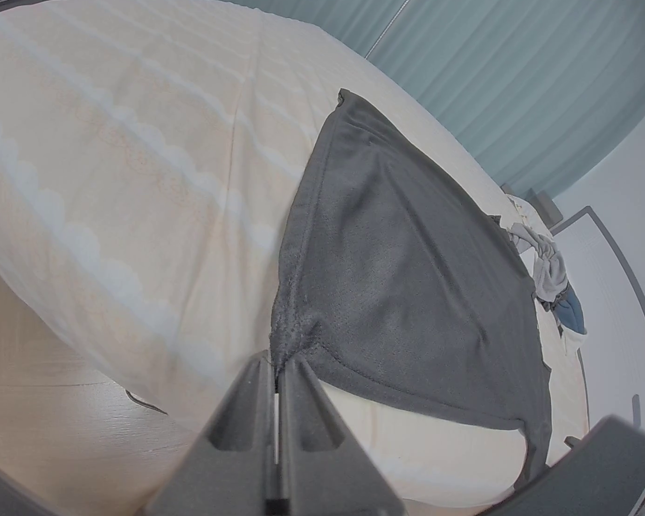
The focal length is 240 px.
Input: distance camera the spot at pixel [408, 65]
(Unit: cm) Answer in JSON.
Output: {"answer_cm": 119.5}
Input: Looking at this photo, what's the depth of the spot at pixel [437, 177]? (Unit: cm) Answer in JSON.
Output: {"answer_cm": 34.7}
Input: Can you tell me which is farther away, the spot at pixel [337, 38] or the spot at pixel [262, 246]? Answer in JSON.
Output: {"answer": "spot at pixel [337, 38]"}
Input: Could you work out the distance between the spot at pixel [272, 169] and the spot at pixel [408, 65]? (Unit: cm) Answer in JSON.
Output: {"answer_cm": 160.7}
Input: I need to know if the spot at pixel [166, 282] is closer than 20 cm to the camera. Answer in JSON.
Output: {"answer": true}
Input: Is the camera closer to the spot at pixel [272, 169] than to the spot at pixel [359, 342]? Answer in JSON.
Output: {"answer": false}
